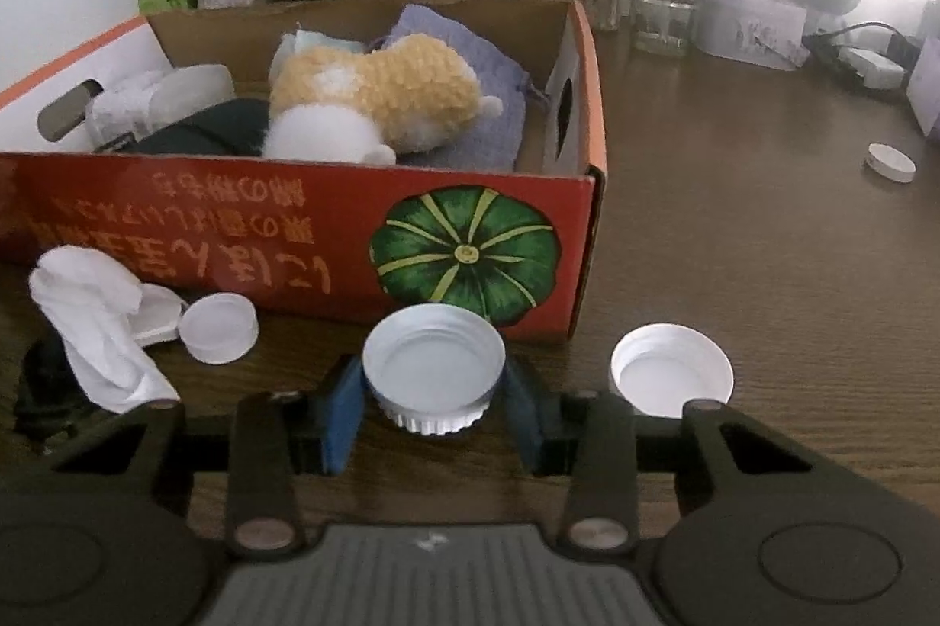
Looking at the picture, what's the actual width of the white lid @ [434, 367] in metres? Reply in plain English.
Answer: 0.036 metres
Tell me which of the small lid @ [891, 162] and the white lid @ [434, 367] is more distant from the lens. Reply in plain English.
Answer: The small lid is farther.
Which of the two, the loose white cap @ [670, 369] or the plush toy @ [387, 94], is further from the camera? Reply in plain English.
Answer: The plush toy sits farther back.
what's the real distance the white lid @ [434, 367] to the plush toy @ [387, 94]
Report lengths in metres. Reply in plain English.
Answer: I get 0.146 metres.
